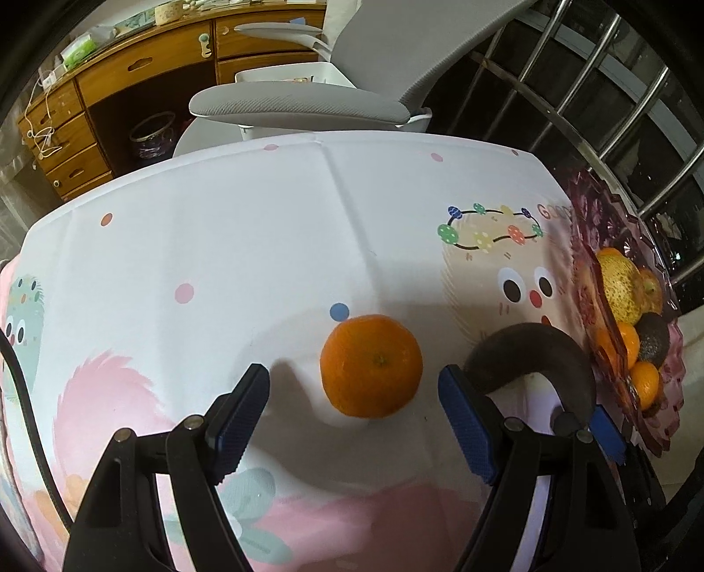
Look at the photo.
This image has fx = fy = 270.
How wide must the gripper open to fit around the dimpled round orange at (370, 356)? roughly 0.043 meters
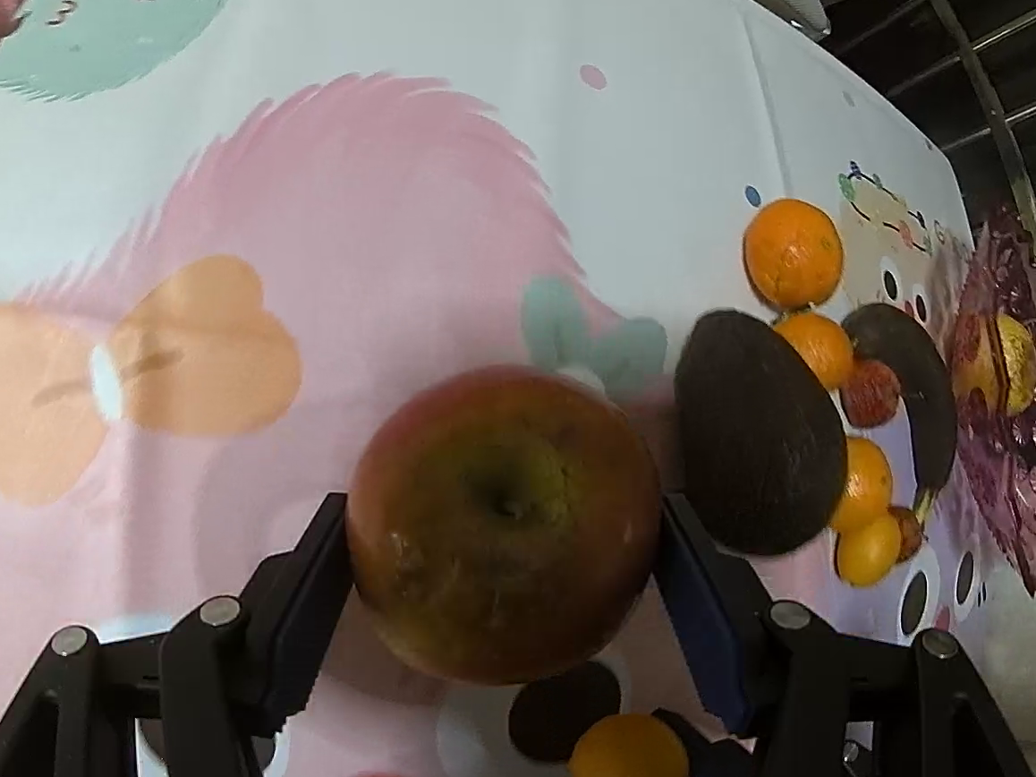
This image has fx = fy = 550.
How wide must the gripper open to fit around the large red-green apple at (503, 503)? roughly 0.055 meters
